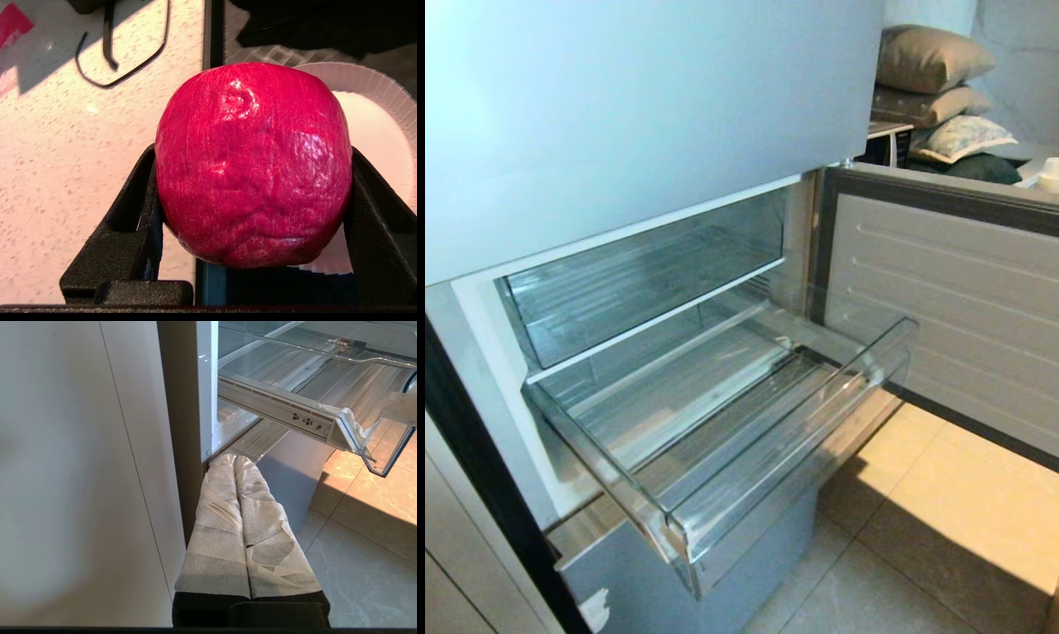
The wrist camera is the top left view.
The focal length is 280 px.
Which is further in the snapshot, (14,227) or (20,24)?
(20,24)

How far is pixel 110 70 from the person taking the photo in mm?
246

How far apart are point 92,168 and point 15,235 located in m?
0.076

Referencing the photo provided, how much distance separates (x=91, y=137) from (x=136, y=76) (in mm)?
60

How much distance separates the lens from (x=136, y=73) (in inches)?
9.22

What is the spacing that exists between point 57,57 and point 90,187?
14.7cm

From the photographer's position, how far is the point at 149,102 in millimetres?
219

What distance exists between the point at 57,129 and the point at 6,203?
69 millimetres

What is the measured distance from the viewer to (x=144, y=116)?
21.6cm

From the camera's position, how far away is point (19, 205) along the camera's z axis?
22.8 centimetres

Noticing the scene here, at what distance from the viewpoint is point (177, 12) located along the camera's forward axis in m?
0.242

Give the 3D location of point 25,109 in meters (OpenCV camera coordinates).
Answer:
(-0.166, -0.043, 0.266)

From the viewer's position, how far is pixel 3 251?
0.218 meters

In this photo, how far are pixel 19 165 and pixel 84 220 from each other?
0.091 meters

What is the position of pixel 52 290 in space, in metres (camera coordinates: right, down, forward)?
(-0.104, 0.090, 0.194)

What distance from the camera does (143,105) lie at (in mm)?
220

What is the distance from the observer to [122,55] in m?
0.247

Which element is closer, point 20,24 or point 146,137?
point 146,137

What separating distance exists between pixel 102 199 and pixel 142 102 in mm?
78

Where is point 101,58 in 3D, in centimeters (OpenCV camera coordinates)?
(-9.5, -8.7, 25.6)
